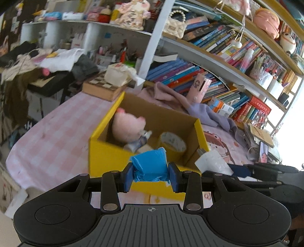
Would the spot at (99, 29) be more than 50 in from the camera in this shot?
no
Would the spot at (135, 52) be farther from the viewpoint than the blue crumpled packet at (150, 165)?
yes
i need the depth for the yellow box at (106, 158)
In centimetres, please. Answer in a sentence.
The yellow box at (106, 158) sits 23.2 cm from the camera.
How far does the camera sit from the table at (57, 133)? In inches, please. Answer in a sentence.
The table at (57, 133) sits 13.0 in from the camera.
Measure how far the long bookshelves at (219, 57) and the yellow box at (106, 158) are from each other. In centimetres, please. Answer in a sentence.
The 3D distance between the long bookshelves at (219, 57) and the yellow box at (106, 158) comes to 71.0 cm.
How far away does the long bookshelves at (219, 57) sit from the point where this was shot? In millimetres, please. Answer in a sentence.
The estimated depth of the long bookshelves at (219, 57) from the camera is 607 mm.
